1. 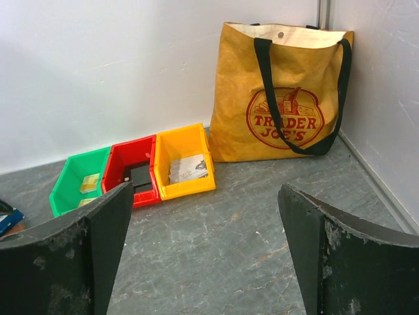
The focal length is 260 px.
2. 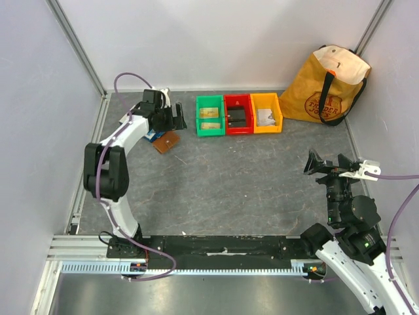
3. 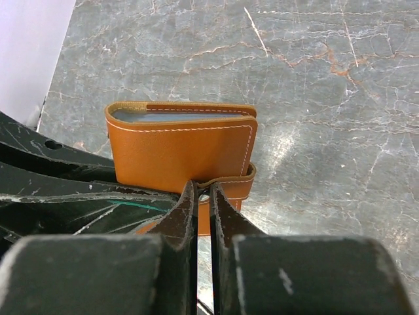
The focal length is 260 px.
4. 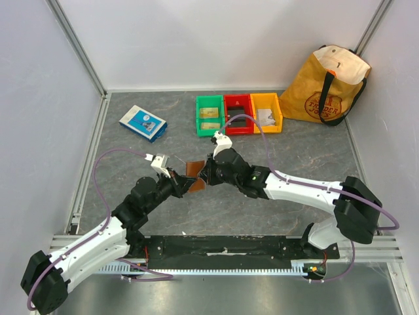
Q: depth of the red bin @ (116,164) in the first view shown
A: About 25.1 inches
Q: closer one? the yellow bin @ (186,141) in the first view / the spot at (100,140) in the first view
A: The yellow bin @ (186,141) in the first view
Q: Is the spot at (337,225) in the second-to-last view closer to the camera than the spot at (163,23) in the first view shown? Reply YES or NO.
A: YES
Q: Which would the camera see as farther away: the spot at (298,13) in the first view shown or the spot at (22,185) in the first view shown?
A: The spot at (22,185) in the first view shown
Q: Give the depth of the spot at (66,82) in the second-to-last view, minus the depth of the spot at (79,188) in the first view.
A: -7.5 inches
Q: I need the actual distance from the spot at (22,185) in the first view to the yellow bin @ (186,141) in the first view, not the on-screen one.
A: About 20.8 inches
